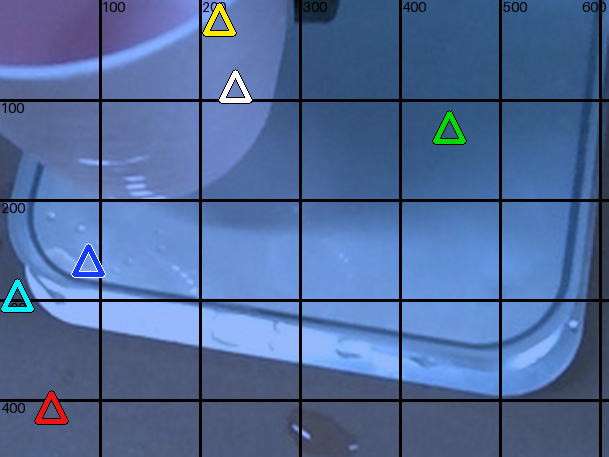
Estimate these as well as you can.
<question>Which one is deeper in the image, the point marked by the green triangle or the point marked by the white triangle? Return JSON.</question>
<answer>{"result": "point marked by the green triangle"}</answer>
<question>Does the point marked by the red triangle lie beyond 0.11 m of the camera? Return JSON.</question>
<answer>{"result": true}</answer>
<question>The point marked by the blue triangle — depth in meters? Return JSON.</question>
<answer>{"result_m": 0.219}</answer>
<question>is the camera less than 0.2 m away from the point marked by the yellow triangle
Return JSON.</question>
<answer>{"result": true}</answer>
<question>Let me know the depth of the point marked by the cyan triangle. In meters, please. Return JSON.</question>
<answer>{"result_m": 0.259}</answer>
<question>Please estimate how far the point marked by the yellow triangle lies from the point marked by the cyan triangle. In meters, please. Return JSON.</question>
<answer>{"result_m": 0.156}</answer>
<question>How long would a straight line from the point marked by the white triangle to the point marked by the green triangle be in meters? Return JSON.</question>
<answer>{"result_m": 0.073}</answer>
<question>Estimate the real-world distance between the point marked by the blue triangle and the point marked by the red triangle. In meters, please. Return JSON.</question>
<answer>{"result_m": 0.056}</answer>
